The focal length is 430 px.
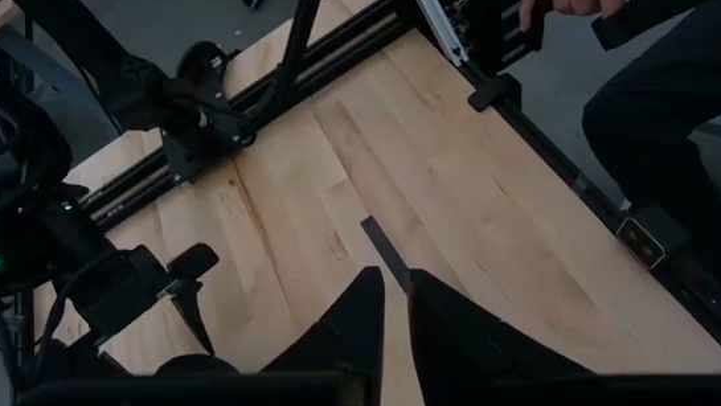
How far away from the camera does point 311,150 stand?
0.600m

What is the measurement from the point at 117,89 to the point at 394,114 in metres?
0.337

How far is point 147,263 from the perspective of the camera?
1.208 ft

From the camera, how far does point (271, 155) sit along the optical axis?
62.0 centimetres

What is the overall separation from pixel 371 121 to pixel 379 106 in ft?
0.080

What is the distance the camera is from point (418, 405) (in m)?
0.362

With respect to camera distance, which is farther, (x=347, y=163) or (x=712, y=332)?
(x=347, y=163)

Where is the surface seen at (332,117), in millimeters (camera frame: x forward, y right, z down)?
(614, -40, -122)

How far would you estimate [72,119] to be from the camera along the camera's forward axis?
7.735 feet

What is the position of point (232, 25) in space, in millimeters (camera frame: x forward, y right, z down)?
(2229, -667, -918)

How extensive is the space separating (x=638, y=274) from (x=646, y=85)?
0.389 m

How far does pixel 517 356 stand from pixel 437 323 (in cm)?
1.8

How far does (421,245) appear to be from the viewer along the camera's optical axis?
48.2 centimetres

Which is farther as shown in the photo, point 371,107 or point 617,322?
point 371,107

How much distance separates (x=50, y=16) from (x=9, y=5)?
1440 millimetres

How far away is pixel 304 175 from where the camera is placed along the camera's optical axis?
22.97 inches

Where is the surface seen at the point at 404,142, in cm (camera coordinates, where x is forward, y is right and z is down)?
(55.3, 5.6, -7.8)

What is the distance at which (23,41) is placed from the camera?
1896 mm

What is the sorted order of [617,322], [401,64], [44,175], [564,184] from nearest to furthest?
1. [44,175]
2. [617,322]
3. [564,184]
4. [401,64]

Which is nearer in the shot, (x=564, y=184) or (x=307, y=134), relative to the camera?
(x=564, y=184)

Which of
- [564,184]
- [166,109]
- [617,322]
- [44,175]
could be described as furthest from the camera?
[166,109]

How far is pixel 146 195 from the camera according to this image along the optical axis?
65.5 cm

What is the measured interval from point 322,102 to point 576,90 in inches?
39.17
